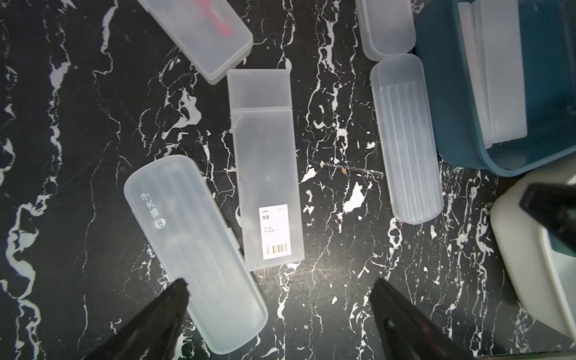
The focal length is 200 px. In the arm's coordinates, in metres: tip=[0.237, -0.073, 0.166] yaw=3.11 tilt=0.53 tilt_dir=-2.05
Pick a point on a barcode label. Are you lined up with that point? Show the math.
Barcode label: at (274, 225)
Going straight down, the gripper lands at: (251, 224)
Gap right in the picture ≈ 0.026 m
Gap up in the picture ≈ -0.002 m
Picture right, in the arm's axes = (cos(yaw), sin(yaw)) = (cos(3.11), sin(3.11)) = (-1.000, 0.032)
Picture up, in the arm's axes = (-sin(yaw), cos(yaw)) = (-0.032, -1.000)
Move = gap right * picture right + gap up * picture up = 0.026 * (-1.000, 0.032) + (-0.002) * (-0.032, -1.000) = (-0.026, 0.003) m
Goal = tip + move = (0.237, -0.073) + (-0.026, 0.003) = (0.211, -0.070) m
Distance to move = sqrt((-0.026)^2 + 0.003^2) = 0.026 m
Lined up (within 0.02 m)? 0.026 >= 0.02, so no
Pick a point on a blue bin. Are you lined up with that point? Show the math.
Blue bin: at (447, 105)
Going straight down, the gripper lands at: (251, 224)
Gap right in the picture ≈ 0.249 m
Gap up in the picture ≈ 0.136 m
Picture right, in the arm's axes = (cos(yaw), sin(yaw)) = (cos(3.11), sin(3.11)) = (-1.000, 0.032)
Picture up, in the arm's axes = (-sin(yaw), cos(yaw)) = (-0.032, -1.000)
Move = gap right * picture right + gap up * picture up = 0.249 * (-1.000, 0.032) + 0.136 * (-0.032, -1.000) = (-0.253, -0.128) m
Goal = tip + move = (0.237, -0.073) + (-0.253, -0.128) = (-0.016, -0.201) m
Distance to move = sqrt((-0.253)^2 + (-0.128)^2) = 0.284 m
Lined up (within 0.02 m)? 0.284 >= 0.02, so no
